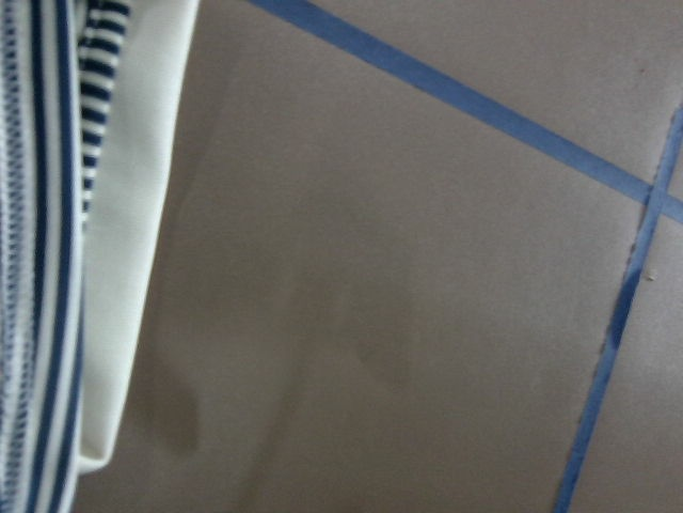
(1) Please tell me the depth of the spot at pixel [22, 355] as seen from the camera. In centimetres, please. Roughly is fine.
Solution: 14
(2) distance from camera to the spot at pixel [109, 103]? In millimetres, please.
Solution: 149
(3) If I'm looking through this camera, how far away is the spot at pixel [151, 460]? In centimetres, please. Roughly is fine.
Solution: 17
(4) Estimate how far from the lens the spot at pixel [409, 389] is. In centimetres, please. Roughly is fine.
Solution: 21
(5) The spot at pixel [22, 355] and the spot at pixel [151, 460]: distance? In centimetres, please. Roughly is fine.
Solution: 6
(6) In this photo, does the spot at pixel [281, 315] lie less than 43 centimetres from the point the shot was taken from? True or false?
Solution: True
